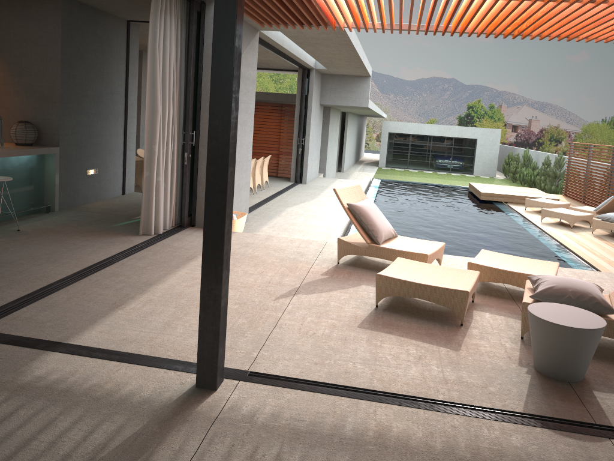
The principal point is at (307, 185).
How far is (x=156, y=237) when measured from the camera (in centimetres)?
636

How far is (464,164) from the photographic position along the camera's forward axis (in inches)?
1227

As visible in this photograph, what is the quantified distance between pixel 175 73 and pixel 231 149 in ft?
13.9

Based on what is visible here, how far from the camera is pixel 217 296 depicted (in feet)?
9.47

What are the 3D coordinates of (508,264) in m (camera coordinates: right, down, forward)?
(2.00, 0.78, 5.27)

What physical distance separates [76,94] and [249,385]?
602 cm

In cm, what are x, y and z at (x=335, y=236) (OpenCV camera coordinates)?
(46, 82, 860)

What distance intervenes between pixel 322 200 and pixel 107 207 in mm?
5531

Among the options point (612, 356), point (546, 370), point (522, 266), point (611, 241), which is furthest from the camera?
point (611, 241)

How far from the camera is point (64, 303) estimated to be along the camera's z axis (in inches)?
162

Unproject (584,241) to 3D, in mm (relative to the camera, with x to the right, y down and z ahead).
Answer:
(5119, 1015, 9781)

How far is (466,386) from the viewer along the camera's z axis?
10.7 ft

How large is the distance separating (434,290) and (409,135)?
27976 millimetres

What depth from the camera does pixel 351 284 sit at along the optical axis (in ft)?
16.8

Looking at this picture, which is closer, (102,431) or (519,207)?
(102,431)

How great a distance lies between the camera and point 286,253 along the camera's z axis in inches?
242

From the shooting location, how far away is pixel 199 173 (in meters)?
7.06

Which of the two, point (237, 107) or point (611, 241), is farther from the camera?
point (611, 241)

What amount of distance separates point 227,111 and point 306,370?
1685 mm

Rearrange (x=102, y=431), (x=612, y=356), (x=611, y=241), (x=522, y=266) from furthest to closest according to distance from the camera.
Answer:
(x=611, y=241) > (x=522, y=266) > (x=612, y=356) > (x=102, y=431)

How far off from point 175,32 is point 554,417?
5734 millimetres

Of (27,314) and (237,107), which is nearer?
(237,107)

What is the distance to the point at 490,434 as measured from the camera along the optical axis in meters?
2.72
